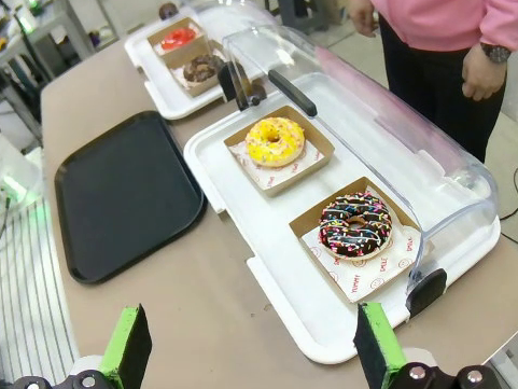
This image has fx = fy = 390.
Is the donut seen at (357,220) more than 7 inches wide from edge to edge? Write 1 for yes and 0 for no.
0
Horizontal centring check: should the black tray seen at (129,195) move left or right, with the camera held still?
right
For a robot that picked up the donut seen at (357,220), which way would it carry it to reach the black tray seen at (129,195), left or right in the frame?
left
